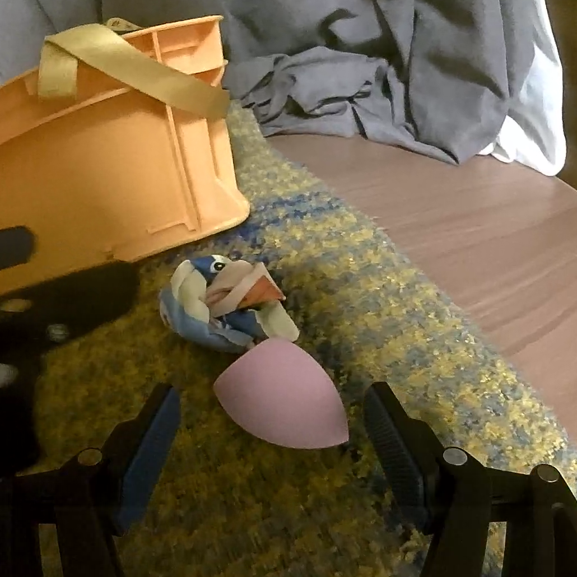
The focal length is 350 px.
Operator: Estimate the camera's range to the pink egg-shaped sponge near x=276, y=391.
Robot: The pink egg-shaped sponge near x=276, y=391 sits about 11.7 cm away.
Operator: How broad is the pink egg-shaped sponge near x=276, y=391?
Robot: My estimate is 3.5 cm.
